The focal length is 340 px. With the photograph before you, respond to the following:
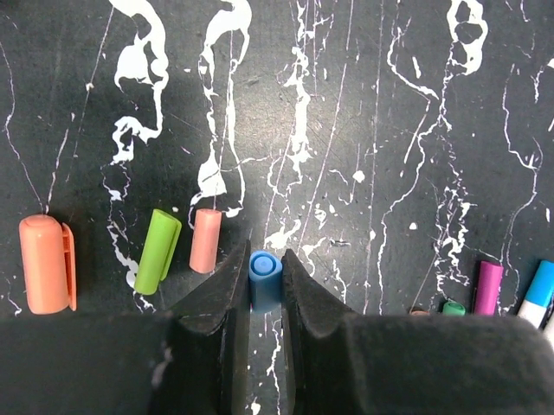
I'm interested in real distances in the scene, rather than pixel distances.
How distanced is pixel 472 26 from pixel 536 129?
77mm

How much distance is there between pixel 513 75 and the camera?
19.3cm

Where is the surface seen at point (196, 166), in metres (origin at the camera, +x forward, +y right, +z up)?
(0.166, -0.036, 0.021)

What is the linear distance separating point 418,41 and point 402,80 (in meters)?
0.021

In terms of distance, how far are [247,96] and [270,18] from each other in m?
0.037

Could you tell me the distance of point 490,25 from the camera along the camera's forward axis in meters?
0.183

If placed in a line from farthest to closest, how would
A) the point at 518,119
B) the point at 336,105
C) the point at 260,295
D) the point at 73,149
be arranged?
the point at 518,119 → the point at 336,105 → the point at 73,149 → the point at 260,295

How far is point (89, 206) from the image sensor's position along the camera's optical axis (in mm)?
159

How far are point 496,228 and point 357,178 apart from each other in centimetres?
10.6

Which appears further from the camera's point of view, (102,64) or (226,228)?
(226,228)

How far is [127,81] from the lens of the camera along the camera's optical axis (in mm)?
150

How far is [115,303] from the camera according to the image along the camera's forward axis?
17.2 cm

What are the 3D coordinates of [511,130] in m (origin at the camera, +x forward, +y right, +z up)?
(0.202, 0.144, 0.047)

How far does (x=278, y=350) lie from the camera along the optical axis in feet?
0.659

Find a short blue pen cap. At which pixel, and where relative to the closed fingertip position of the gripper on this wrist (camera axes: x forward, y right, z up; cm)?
(264,277), offset (-2.7, -0.1, -0.6)

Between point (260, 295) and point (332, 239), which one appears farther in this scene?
point (332, 239)

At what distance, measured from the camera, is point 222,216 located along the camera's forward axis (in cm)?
17.4

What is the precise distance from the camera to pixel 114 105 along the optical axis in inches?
5.95
